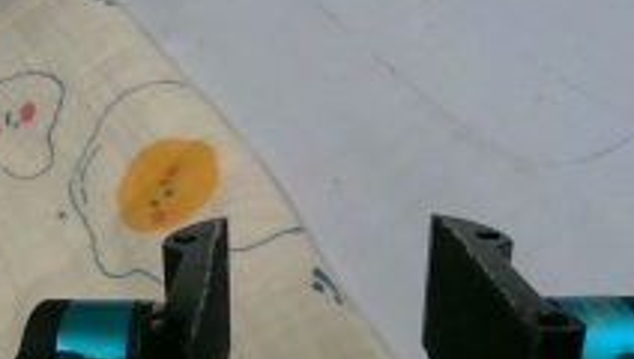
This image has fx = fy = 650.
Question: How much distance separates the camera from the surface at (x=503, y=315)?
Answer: I'd say 3.2 inches.

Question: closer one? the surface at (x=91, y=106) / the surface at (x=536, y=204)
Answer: The surface at (x=536, y=204) is closest.

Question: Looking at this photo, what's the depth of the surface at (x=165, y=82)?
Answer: The surface at (x=165, y=82) sits about 8.7 inches away.

